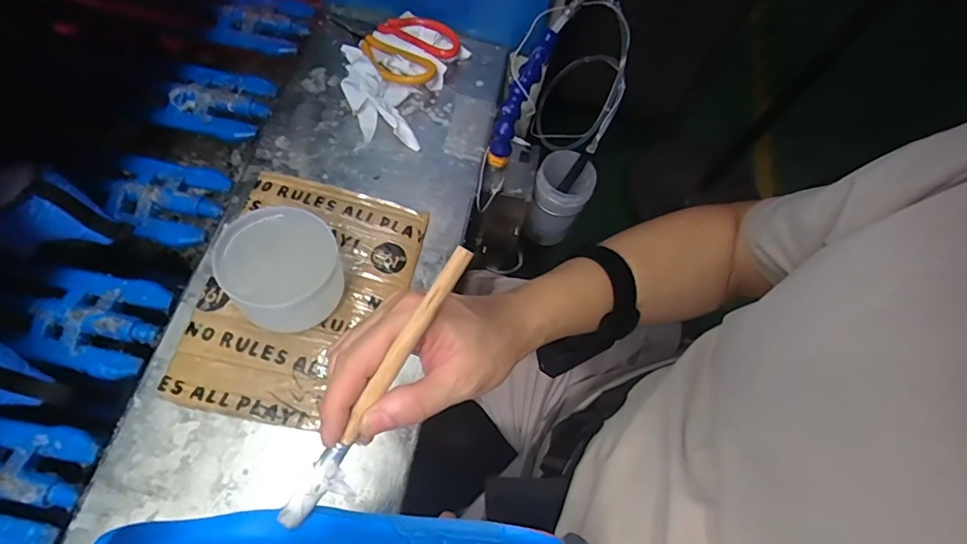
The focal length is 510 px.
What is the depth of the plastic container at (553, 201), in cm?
68.5
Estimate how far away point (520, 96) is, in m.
0.523
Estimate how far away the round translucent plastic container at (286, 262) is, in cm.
43.1
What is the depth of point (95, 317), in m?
0.465
